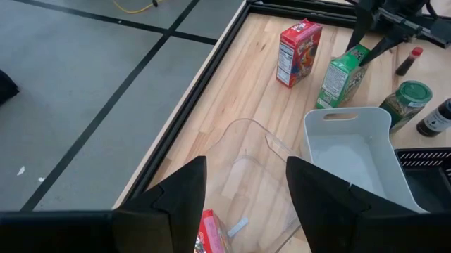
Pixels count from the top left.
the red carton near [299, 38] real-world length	13.2 centimetres
